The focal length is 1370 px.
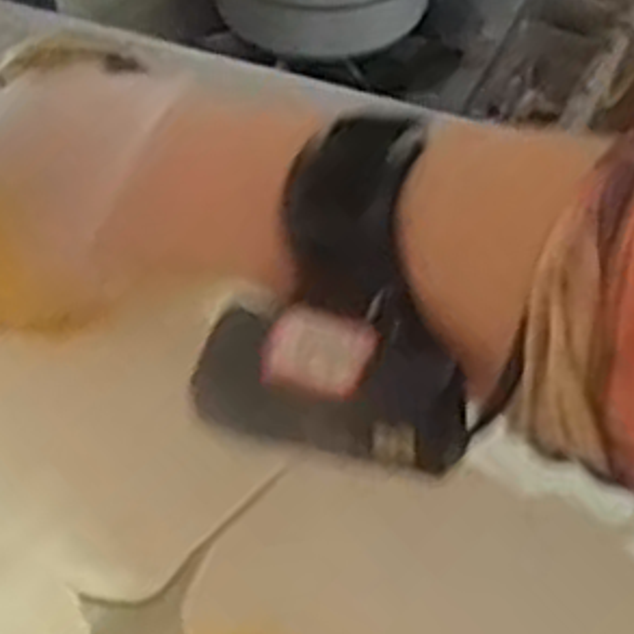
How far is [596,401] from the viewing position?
12.74 inches

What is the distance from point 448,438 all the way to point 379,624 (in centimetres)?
7.5

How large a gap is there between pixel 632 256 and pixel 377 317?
0.072 metres

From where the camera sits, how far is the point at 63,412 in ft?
1.500

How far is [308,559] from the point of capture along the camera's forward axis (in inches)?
16.20

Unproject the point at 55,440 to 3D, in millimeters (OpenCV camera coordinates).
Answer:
(-86, 41, 448)

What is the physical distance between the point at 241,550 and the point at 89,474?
5.8 centimetres

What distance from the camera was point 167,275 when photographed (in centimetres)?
40.8

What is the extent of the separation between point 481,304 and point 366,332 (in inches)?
1.18

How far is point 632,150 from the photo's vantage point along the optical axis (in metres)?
0.325

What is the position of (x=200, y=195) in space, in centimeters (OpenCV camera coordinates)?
(-3.4, -3.5, 40.6)

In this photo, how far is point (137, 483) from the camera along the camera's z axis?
0.433 m

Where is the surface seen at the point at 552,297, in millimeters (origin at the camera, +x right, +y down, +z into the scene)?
(55, -4, 320)

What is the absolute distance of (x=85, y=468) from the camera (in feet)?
1.439

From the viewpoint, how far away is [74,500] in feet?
1.412

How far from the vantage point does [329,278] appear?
36.1 cm
